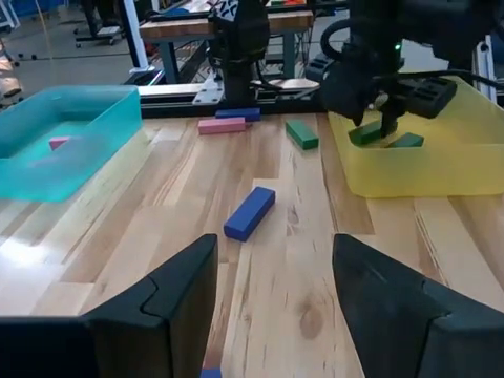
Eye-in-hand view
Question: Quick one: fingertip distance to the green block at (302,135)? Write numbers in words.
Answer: Forty centimetres

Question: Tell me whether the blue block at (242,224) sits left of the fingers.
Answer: Yes

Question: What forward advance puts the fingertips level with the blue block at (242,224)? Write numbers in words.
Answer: Twenty-two centimetres

